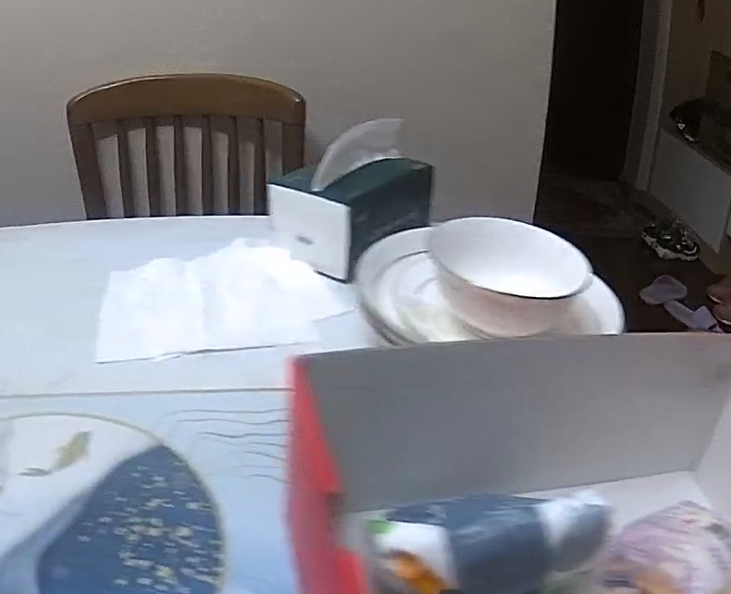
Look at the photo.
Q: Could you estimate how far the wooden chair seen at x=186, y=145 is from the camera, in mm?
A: about 1305 mm
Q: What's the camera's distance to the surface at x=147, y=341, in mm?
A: about 507 mm
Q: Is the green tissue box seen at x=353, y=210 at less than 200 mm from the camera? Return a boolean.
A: false
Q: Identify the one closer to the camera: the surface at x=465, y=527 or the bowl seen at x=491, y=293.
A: the surface at x=465, y=527
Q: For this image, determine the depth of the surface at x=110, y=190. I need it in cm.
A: about 132.4 cm
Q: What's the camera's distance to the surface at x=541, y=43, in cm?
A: about 131.0 cm
